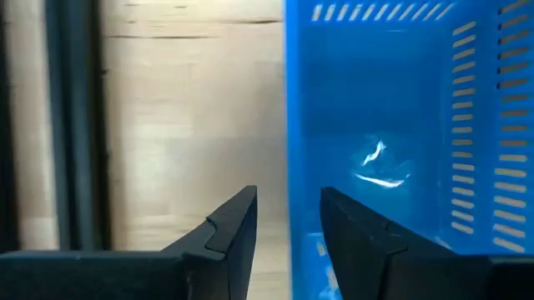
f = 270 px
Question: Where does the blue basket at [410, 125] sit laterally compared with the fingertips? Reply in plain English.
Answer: It's 3.0 inches right.

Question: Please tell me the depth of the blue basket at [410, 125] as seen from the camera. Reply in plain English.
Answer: 6.5 inches or so.

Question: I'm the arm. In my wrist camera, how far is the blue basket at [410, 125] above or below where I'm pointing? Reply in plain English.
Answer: Target offset 0.6 inches up.

